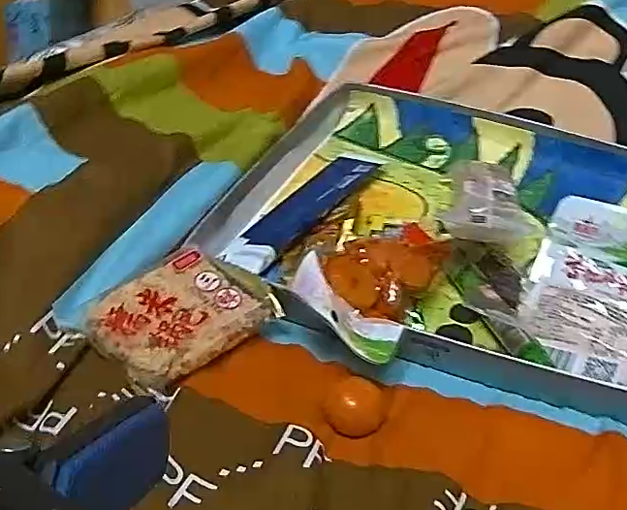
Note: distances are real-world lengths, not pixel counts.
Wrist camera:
range the spot at pixel (452, 472) to the spot at pixel (444, 12)	49.5 cm
farther target (the spot at pixel (287, 21), the spot at pixel (152, 363))	the spot at pixel (287, 21)
the spot at pixel (461, 409) vs the spot at pixel (56, 150) nearer	the spot at pixel (461, 409)
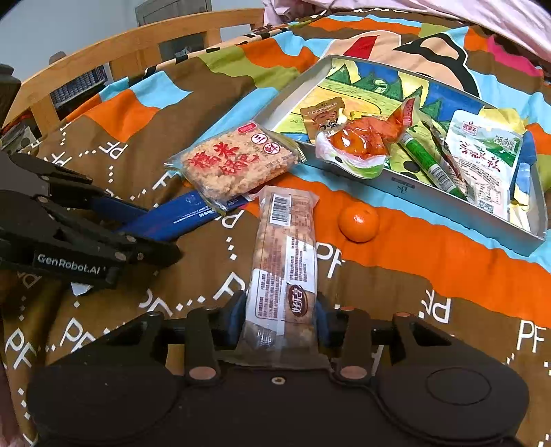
range the spot at pixel (163, 36) to the spot at pixel (339, 266)	59.5 cm
farther target (the spot at pixel (115, 206), the spot at pixel (163, 36))	the spot at pixel (163, 36)
the spot at pixel (159, 57) vs the spot at pixel (320, 78) nearer	the spot at pixel (320, 78)
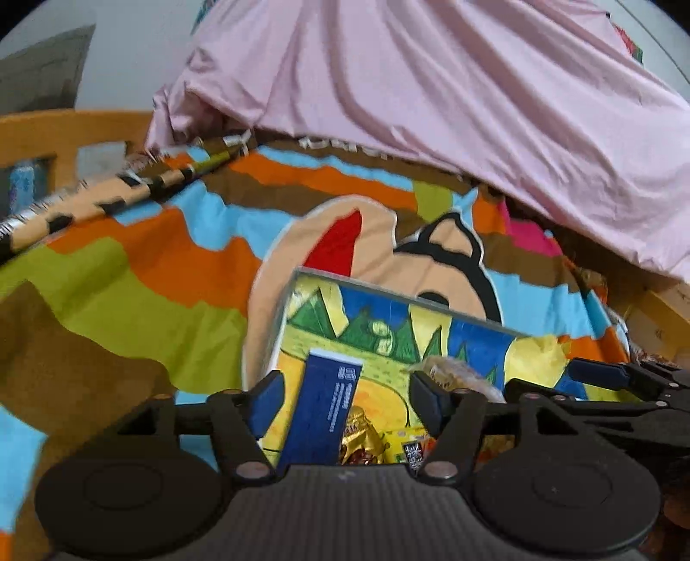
range the spot at pixel (444, 46) to the spot at pixel (531, 426)	69.2 cm
farther target (the spot at pixel (295, 171), the spot at pixel (259, 543))	the spot at pixel (295, 171)
the spot at pixel (518, 84) vs the spot at pixel (161, 322) nearer	the spot at pixel (161, 322)
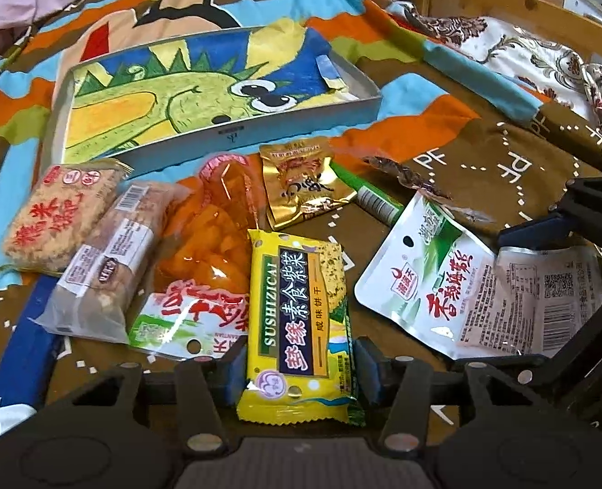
range the spot at pixel (287, 267) to the spot at pixel (254, 419)	7.7 cm
farther target (the spot at pixel (80, 243), the spot at pixel (288, 14))	the spot at pixel (288, 14)
the spot at pixel (254, 419) vs the spot at pixel (293, 228) nearer	the spot at pixel (254, 419)
